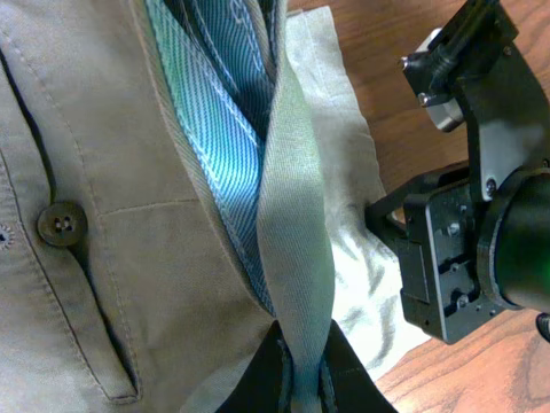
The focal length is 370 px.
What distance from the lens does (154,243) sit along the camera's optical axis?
8.88 inches

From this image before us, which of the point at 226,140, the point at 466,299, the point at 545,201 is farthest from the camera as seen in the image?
the point at 466,299

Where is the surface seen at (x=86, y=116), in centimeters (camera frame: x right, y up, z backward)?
(-11.2, 5.4, -23.0)

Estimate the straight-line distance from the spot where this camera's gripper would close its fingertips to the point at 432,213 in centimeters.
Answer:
7.7

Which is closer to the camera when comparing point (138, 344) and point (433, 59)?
point (433, 59)

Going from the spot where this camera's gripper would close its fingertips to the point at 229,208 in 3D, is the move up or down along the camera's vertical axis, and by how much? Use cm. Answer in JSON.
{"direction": "up", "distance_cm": 3.3}

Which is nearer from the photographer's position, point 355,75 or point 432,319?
point 432,319

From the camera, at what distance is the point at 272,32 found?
0.104 metres

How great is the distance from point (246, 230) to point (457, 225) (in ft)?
0.311

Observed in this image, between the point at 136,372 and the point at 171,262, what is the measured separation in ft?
0.208

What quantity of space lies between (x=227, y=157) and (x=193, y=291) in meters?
0.145

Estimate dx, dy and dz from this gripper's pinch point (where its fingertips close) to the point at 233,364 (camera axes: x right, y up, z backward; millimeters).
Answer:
(-31, -58, -123)

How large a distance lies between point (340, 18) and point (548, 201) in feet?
0.702

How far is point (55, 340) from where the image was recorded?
21.0 centimetres

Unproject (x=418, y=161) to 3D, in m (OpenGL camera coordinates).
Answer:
(0.109, 0.034, -0.273)

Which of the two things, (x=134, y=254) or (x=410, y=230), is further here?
(x=134, y=254)

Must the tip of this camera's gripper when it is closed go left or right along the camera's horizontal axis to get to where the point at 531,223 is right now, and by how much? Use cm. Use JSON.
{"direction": "right", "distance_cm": 8.5}

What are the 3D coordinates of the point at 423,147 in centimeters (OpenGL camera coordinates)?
(11.3, 4.5, -27.5)

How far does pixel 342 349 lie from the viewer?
0.074 meters

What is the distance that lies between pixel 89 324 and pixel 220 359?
75 mm

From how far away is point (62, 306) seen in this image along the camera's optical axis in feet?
0.700

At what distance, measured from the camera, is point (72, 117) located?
229 mm

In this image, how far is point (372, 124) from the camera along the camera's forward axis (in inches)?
10.64

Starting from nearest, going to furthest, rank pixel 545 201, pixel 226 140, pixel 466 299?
pixel 226 140 → pixel 545 201 → pixel 466 299

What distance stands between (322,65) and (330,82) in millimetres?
13

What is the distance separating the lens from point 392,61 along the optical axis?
11.07 inches

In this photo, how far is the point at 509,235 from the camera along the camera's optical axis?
0.435ft
